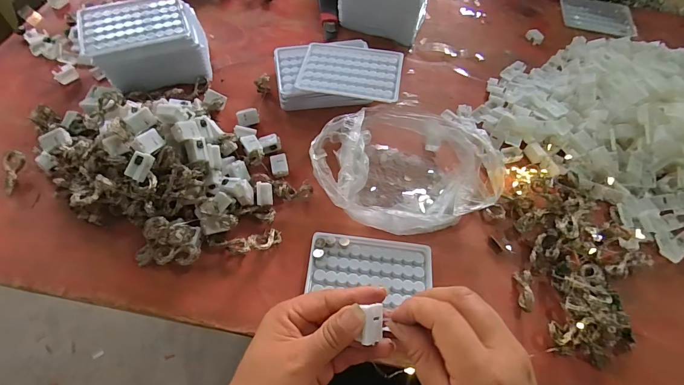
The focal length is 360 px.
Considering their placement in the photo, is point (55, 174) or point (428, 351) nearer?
point (428, 351)

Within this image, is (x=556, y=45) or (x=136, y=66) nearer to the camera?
(x=136, y=66)

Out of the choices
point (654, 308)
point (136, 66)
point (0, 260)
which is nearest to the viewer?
point (0, 260)

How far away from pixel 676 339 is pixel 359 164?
0.38m

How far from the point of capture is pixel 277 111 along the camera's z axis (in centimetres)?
49.2

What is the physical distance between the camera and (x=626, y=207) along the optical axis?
1.452 ft

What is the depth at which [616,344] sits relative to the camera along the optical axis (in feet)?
1.18

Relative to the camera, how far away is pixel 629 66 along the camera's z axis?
49.6 cm

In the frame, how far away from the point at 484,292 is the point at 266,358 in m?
0.25

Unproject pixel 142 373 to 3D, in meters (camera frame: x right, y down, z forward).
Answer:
(-0.439, 0.398, 0.783)

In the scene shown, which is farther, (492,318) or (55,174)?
(55,174)

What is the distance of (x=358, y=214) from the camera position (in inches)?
15.20

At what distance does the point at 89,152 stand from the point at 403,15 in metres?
0.46

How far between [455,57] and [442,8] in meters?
0.14

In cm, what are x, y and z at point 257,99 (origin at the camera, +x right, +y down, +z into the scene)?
(-11.7, -12.9, 49.5)

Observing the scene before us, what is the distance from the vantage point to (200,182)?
374 mm

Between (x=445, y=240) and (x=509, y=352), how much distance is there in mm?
214

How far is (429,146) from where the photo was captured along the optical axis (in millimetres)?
473

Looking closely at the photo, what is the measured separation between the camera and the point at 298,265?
383 millimetres

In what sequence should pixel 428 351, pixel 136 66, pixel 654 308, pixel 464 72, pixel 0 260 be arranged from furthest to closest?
pixel 464 72 → pixel 136 66 → pixel 654 308 → pixel 0 260 → pixel 428 351

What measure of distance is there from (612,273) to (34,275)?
1.993 feet

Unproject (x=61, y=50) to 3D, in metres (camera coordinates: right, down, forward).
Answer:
(-0.407, -0.205, 0.516)

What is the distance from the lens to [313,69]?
467 millimetres
